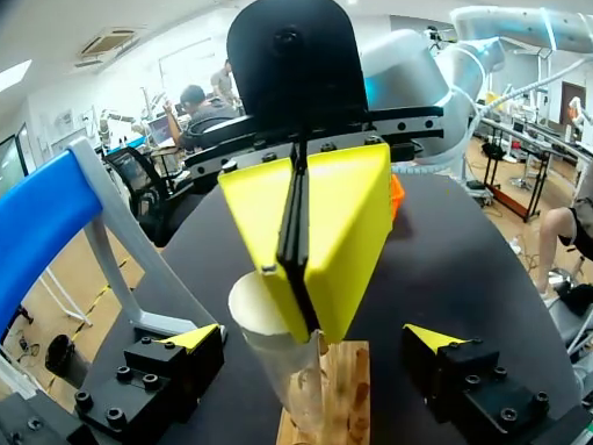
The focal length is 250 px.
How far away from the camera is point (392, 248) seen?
0.39 metres

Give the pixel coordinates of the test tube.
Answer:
[280, 354]

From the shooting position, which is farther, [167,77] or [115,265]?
[167,77]

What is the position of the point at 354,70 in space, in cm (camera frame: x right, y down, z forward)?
(2.9, -8.0, 10.8)

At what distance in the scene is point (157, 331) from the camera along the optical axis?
28.5 centimetres

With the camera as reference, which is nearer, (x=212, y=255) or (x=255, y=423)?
(x=255, y=423)

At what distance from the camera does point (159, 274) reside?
21.5 centimetres

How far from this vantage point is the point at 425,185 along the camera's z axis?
1.840 ft

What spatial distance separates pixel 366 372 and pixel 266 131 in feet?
0.77

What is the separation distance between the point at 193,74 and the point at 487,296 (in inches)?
248.62

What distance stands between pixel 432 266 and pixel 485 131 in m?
5.39

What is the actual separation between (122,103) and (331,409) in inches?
238.12

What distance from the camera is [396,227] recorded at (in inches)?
17.03

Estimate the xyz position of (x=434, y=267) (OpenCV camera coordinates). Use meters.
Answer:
(0.213, 0.068, 0.333)

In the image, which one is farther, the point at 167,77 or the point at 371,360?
the point at 167,77

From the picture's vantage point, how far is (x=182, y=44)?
4.04 metres

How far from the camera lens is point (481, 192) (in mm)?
1789

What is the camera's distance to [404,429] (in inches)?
6.16
